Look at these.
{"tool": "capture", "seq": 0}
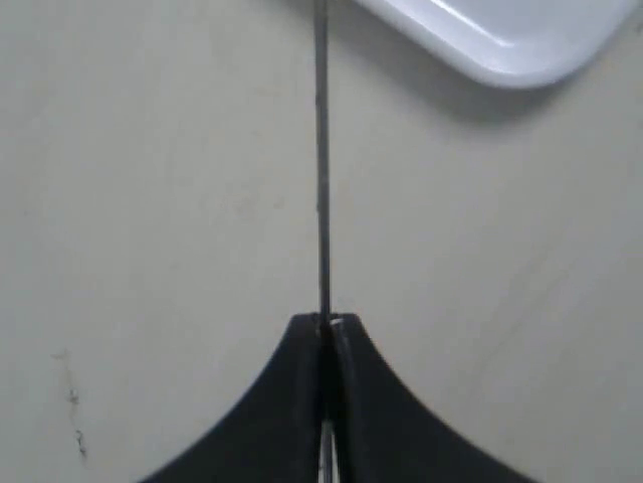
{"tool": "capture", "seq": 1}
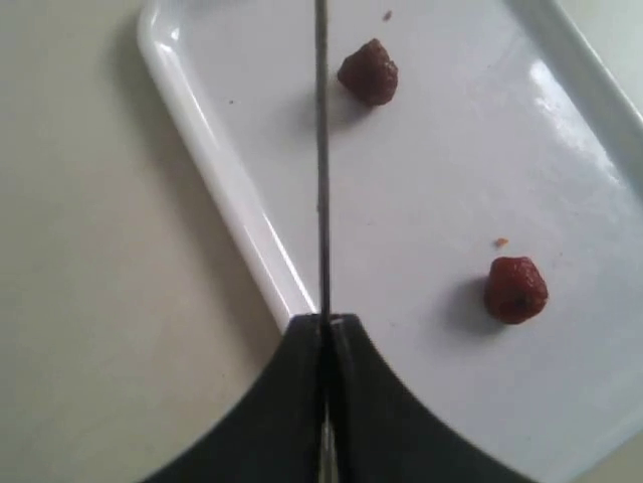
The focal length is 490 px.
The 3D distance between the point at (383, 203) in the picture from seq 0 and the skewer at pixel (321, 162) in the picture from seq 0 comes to 3 centimetres.
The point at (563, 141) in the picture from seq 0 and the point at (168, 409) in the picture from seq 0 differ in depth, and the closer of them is the point at (563, 141) in the picture from seq 0.
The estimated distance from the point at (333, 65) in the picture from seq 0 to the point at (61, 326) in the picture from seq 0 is 17 centimetres.
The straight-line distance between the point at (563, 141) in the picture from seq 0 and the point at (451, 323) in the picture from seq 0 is 8 centimetres.
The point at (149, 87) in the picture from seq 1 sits 22 centimetres from the camera.
